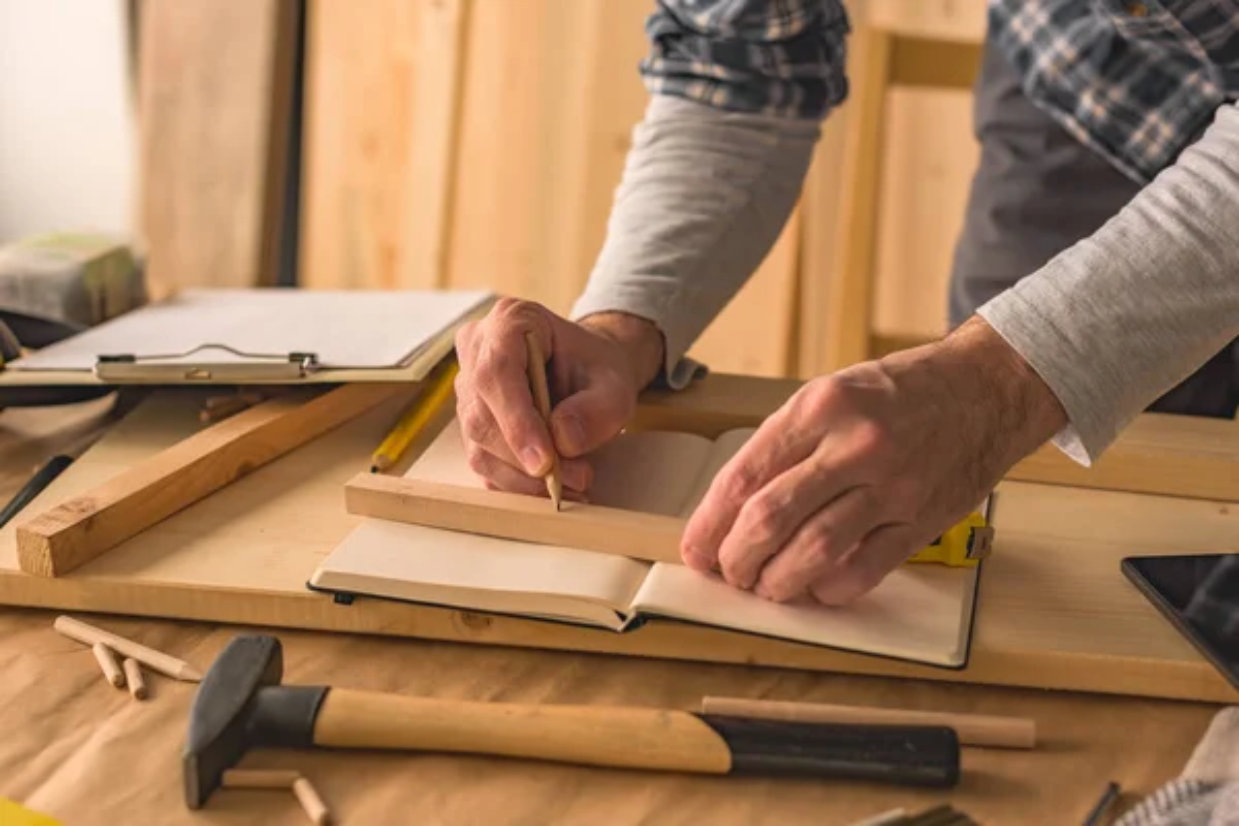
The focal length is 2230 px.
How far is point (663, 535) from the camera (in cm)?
98.5
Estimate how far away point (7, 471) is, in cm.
115.1
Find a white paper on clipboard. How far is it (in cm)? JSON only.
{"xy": [265, 333], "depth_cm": 125.3}
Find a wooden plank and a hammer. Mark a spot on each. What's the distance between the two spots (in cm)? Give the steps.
Wooden plank: pixel (186, 475), depth ≈ 107.0 cm
Hammer: pixel (529, 734), depth ≈ 88.0 cm
Difference across the image ≈ 19.7 cm
Depth difference = 107.0 - 88.0 = 19.0 cm
Distance = sqrt(difference across the image^2 + depth difference^2) = sqrt(19.7^2 + 19.0^2) = 27.4 cm
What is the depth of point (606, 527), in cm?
99.4
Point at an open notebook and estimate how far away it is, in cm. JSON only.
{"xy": [639, 587], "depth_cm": 96.8}
